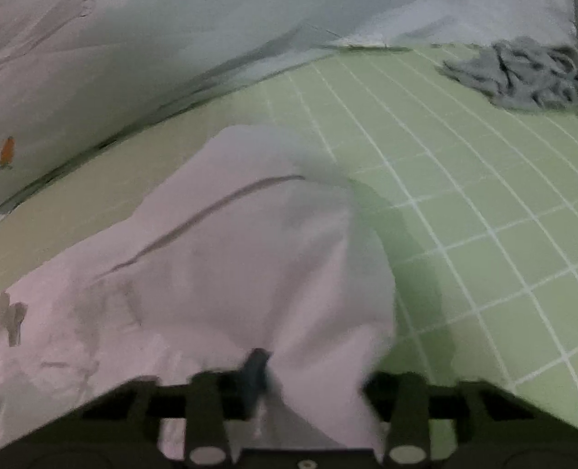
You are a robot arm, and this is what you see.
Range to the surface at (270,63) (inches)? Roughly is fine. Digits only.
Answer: 17
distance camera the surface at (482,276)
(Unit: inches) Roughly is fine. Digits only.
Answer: 7
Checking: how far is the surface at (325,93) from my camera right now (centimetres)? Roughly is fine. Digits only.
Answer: 36
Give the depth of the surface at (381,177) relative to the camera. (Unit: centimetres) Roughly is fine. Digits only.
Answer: 24
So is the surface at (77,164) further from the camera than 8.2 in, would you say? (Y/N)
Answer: Y
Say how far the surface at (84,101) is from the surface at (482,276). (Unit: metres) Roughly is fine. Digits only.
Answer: 0.51
